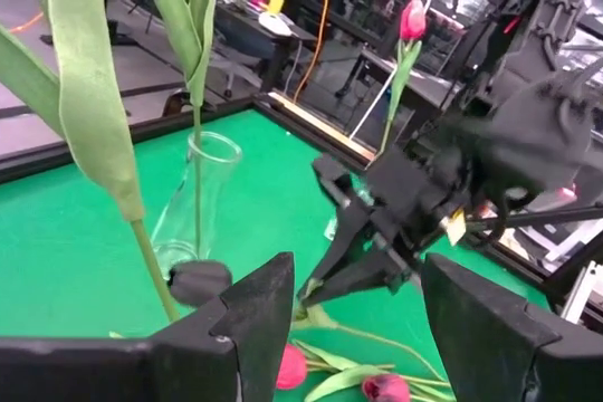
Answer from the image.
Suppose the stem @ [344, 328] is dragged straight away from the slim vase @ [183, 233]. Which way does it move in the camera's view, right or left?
right
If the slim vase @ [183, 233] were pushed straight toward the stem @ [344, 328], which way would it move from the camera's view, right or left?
right
